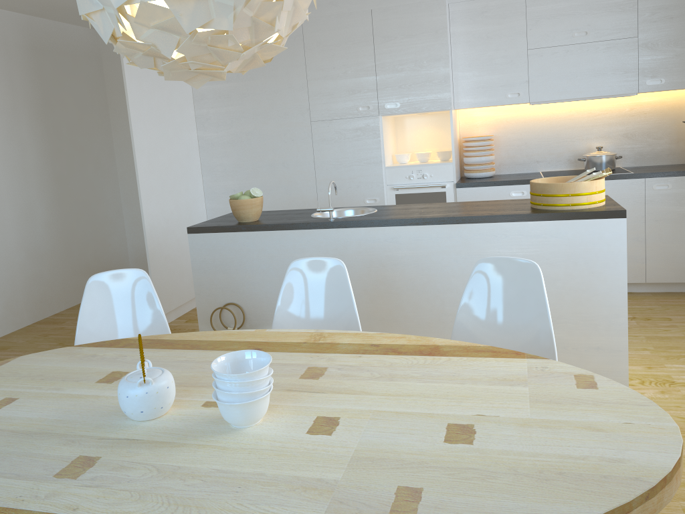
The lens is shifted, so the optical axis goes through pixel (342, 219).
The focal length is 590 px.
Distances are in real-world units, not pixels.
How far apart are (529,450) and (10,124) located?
5.17m

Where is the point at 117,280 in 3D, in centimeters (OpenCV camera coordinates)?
(-102, 27, 268)

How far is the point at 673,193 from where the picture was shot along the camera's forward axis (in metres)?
4.41

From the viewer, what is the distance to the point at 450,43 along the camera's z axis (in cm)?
486

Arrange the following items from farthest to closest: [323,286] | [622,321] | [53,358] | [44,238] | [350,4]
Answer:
[44,238] > [350,4] > [622,321] > [323,286] > [53,358]

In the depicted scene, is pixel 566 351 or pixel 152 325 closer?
pixel 152 325

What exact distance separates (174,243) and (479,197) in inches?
101

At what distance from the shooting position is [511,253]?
3.04 metres

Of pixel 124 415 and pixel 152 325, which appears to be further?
pixel 152 325

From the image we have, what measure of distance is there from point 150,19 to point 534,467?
4.11ft

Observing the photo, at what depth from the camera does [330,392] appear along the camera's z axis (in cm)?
162

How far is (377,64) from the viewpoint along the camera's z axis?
4859 millimetres

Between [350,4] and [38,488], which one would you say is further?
[350,4]

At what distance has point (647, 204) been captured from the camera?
4476mm

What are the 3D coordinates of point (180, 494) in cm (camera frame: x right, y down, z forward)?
(-33, 56, 120)

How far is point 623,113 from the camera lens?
4955mm

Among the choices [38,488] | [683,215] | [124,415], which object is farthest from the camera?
[683,215]

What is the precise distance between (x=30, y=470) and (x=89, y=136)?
17.1 feet

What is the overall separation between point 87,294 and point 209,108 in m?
3.01

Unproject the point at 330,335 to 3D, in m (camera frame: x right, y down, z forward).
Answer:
(-0.04, 0.41, 2.09)

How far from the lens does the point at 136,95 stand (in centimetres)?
455

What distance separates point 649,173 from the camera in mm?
4439

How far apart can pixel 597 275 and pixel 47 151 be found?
480 centimetres
